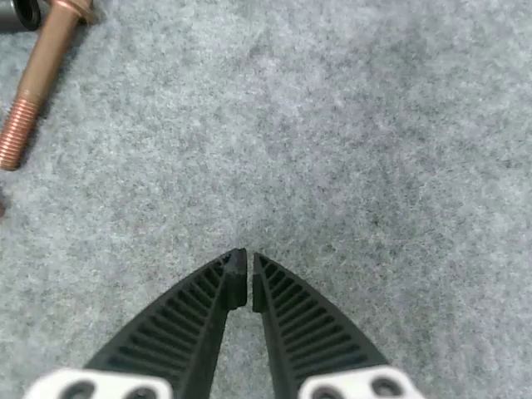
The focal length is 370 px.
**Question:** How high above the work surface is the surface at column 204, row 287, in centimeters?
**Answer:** It's 3.0 centimeters up.

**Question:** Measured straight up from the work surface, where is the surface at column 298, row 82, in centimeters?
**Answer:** It's 0.0 centimeters up.

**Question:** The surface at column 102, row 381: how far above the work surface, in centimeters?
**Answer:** It's 7.0 centimeters up.

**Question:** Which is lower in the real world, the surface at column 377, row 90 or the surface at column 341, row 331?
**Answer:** The surface at column 377, row 90 is lower.

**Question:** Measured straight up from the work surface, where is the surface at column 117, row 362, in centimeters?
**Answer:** Its height is 6.0 centimeters.

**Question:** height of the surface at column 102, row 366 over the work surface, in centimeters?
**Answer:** It's 6.2 centimeters up.

